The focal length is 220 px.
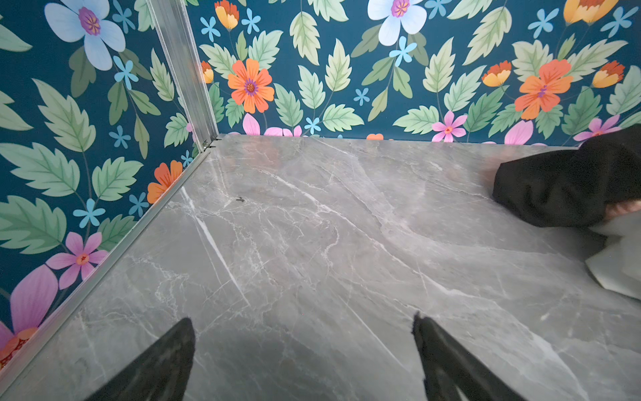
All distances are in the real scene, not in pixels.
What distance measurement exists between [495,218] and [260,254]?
27.0cm

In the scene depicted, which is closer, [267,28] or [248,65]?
[267,28]

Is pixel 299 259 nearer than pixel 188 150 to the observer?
Yes

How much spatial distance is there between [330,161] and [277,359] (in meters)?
0.262

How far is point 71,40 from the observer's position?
0.247 metres

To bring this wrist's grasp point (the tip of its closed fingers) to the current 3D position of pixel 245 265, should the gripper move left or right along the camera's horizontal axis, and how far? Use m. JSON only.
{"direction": "left", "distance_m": 0.061}

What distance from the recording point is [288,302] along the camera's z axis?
19.4cm

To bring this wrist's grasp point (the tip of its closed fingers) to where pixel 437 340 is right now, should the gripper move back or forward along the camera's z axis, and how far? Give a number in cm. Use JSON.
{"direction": "back", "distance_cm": 1.7}

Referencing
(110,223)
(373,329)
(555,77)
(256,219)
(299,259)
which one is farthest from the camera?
(555,77)

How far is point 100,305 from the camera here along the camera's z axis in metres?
0.196

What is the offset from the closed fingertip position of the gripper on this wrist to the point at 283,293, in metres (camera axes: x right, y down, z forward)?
(-0.021, 0.025, 0.106)

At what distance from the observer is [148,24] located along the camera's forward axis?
340 millimetres

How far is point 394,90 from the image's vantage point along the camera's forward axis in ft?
1.283

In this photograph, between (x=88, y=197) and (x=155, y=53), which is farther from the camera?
(x=155, y=53)

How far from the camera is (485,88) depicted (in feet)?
1.221

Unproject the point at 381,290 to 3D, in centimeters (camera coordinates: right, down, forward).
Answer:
(6.5, 7.3, 19.9)

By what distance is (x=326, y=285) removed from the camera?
0.668ft

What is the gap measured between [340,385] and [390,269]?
0.101 m

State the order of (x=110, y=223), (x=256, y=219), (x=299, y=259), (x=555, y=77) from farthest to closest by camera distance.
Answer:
(x=555, y=77), (x=110, y=223), (x=256, y=219), (x=299, y=259)

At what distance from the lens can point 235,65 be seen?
15.76 inches

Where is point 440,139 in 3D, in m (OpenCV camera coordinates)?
(0.254, -0.114, 0.429)

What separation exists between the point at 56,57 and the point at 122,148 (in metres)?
0.107

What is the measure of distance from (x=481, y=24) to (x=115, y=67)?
0.516 metres

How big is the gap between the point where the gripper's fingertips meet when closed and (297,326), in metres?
0.095

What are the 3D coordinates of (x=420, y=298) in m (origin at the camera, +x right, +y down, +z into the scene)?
(0.097, 0.077, 0.192)

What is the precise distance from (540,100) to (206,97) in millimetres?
590

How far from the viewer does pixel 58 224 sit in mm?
245
